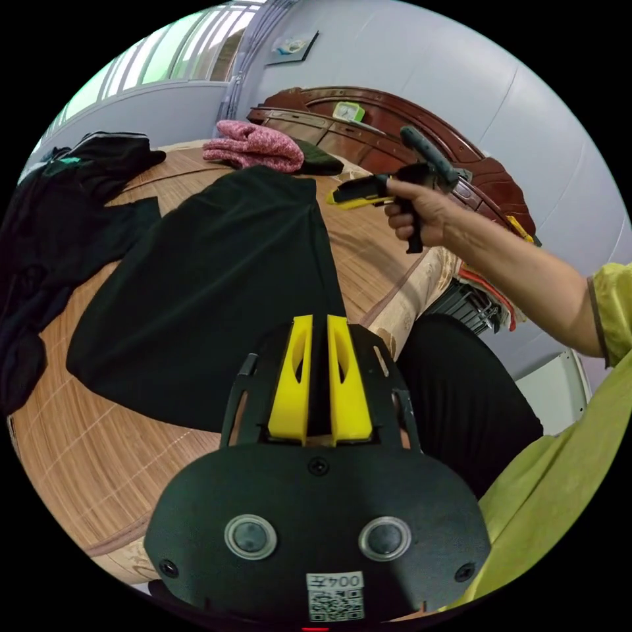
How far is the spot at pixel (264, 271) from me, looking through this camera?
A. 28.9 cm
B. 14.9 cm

A

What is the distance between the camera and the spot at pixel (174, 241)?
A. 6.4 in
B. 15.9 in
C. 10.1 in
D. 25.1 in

C

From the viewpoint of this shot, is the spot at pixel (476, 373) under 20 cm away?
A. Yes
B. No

B

